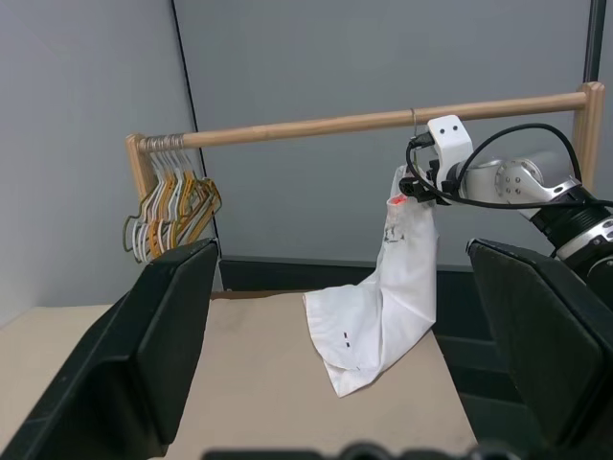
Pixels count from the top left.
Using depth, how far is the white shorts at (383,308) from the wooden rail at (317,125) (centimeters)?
Approximately 34.5 centimetres
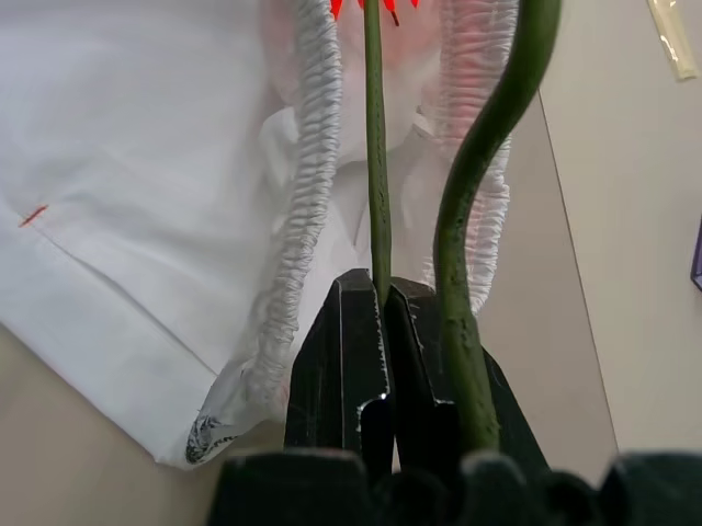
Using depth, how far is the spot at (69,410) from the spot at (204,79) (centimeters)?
Approximately 15.8 centimetres
